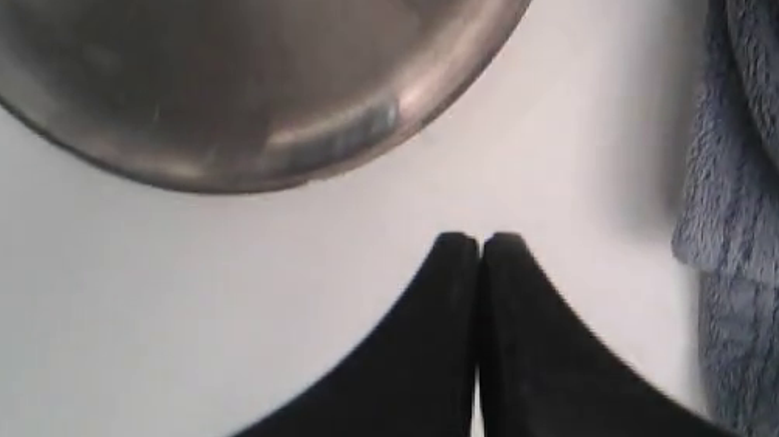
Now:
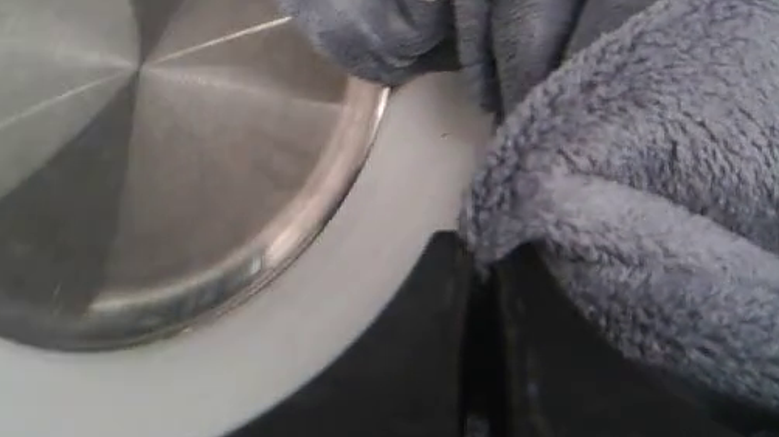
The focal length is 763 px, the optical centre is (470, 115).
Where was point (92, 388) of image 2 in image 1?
[212, 218]
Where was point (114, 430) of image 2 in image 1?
[244, 262]
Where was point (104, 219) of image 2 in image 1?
[194, 30]
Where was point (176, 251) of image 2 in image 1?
[289, 76]
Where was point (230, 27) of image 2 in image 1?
out of view
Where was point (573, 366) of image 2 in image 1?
on the gripper
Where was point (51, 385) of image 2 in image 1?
[165, 212]
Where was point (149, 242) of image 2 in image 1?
[255, 63]
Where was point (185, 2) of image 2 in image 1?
out of view
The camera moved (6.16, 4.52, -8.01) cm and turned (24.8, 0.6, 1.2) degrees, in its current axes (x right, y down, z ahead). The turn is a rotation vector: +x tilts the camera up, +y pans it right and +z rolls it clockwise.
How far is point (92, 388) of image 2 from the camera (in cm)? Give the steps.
Same point in image 1: (212, 218)
Lens distortion: small
Corrected for the turn = (212, 218) rotated by (-24.8, -0.6, -1.2) degrees = (163, 609)
Parallax in y = 609 - 388 = 221 px
Pixels from centre = 609 - 115 = 494 px
Depth = (focal length * move down - pixels from centre * move ahead) / parallax = (763 * 4.52 - 494 * (-8.01)) / 221 = (3448.76 - (-3956.94)) / 221 = 7405.7 / 221 = 33.5 cm
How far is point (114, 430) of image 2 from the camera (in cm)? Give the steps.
Same point in image 1: (244, 262)
Lens distortion: small
Corrected for the turn = (244, 262) rotated by (-24.8, -0.6, -1.2) degrees = (194, 671)
Parallax in y = 671 - 430 = 241 px
Pixels from centre = 671 - 115 = 556 px
Depth = (focal length * move down - pixels from centre * move ahead) / parallax = (763 * 4.52 - 556 * (-8.01)) / 241 = (3448.76 - (-4453.56)) / 241 = 7902.32 / 241 = 32.8 cm
